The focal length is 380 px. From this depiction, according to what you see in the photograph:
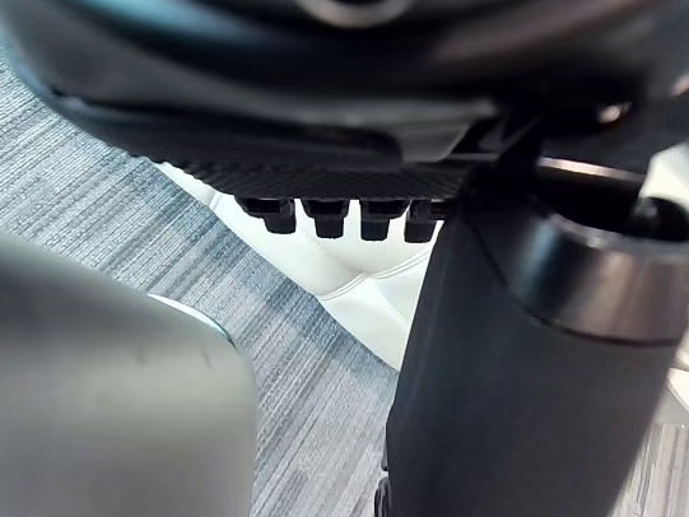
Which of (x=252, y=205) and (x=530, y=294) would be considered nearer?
(x=530, y=294)

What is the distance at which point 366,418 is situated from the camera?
621 mm

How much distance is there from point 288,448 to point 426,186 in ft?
1.893

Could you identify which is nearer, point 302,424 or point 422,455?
point 422,455

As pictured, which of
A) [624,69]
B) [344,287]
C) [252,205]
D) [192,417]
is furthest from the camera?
[344,287]

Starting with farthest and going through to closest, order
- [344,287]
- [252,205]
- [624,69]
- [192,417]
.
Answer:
[344,287] > [192,417] > [252,205] > [624,69]

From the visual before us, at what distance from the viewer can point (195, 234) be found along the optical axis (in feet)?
1.838

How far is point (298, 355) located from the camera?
0.590m

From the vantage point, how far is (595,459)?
4.6 cm

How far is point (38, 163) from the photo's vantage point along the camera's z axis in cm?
49.5

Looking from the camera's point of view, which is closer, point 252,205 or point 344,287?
point 252,205

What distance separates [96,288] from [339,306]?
17.49 inches

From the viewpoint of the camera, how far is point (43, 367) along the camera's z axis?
0.352 ft

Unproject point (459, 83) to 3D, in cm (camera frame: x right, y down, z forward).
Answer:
(1.3, -2.0, 4.4)

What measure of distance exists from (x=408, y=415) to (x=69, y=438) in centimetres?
10.0

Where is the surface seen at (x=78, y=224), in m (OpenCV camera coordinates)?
(-0.332, -0.041, 0.498)

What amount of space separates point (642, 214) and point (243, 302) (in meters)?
0.558

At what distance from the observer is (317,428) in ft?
1.901

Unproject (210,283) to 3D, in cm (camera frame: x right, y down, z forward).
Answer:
(-19.1, 3.7, 55.5)

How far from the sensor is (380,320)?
19.32 inches

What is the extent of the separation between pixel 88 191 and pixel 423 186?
56.5cm

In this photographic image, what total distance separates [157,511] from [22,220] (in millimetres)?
486

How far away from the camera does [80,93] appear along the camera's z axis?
0.051 m
